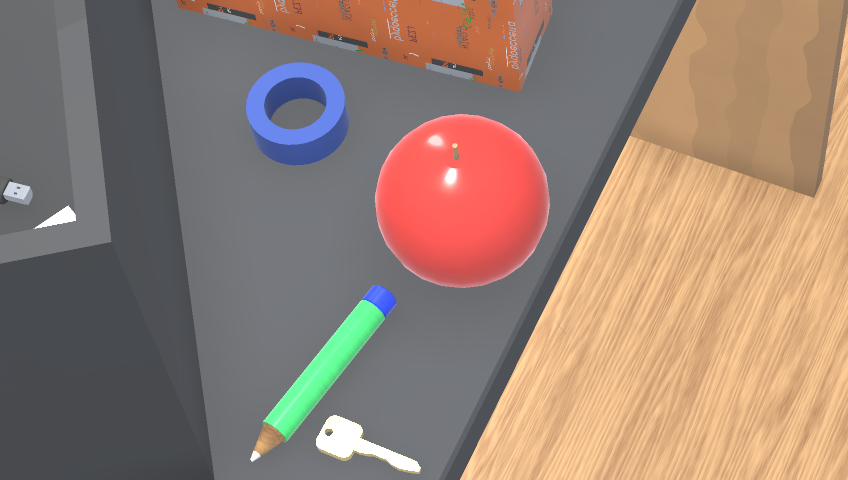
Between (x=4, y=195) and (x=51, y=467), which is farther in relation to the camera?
(x=4, y=195)

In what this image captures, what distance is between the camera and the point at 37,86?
41.66 inches

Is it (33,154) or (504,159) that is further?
(33,154)

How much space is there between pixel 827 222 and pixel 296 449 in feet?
3.09

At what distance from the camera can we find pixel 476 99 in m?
1.03

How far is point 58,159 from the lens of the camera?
3.390ft

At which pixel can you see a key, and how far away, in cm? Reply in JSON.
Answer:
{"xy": [354, 443], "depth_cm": 93.6}

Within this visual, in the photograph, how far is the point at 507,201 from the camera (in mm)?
923

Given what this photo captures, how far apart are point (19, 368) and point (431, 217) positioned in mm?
207

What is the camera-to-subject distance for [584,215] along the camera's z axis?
1013mm

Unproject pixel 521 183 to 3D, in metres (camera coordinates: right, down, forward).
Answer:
(0.045, -0.026, 0.928)

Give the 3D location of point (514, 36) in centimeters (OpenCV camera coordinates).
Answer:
(4.5, -10.0, 99.2)

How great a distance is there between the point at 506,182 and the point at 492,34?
105 mm

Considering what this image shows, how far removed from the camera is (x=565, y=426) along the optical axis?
1.70 metres

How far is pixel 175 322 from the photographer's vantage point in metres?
0.90

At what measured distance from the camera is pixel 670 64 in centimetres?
171.9

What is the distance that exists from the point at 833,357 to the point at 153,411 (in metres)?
0.96

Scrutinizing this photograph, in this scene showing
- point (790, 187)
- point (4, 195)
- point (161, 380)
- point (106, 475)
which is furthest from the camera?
point (790, 187)
